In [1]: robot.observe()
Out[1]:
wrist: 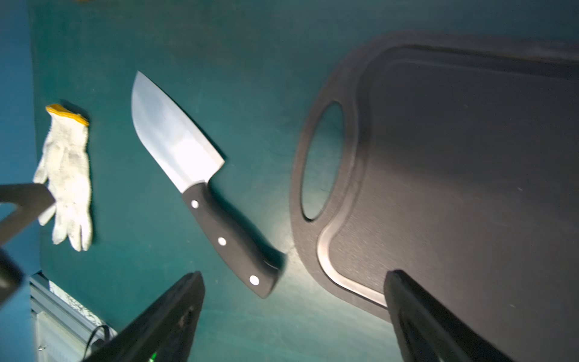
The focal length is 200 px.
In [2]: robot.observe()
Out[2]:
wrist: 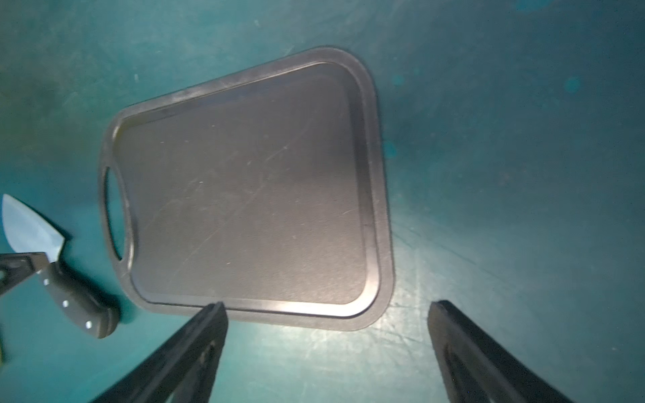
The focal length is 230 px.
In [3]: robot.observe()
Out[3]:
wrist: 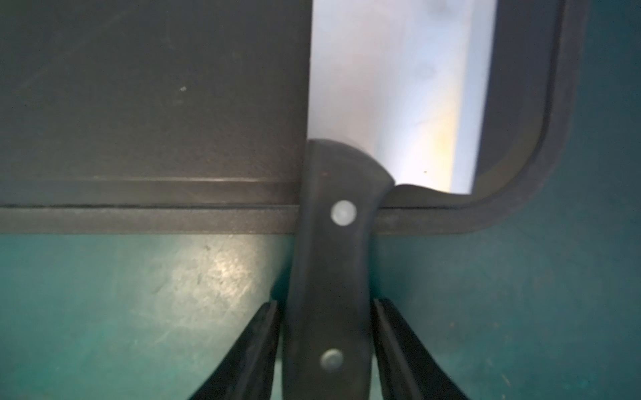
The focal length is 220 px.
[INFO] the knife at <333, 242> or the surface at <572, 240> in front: knife at <333, 242>
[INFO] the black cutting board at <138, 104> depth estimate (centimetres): 8.3
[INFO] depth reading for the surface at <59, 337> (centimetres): 9.4
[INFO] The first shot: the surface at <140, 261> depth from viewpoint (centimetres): 26.6
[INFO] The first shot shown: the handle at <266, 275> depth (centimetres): 18.6
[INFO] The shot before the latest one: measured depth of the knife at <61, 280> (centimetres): 27.5
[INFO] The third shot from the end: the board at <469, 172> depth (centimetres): 13.9
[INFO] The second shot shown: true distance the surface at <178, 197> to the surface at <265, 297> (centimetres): 12.6
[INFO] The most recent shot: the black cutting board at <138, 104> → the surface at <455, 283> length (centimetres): 14.4
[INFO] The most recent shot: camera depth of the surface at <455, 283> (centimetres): 9.7
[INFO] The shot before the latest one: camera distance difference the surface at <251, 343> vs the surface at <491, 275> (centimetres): 6.0
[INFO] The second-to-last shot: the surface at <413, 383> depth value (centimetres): 16.6
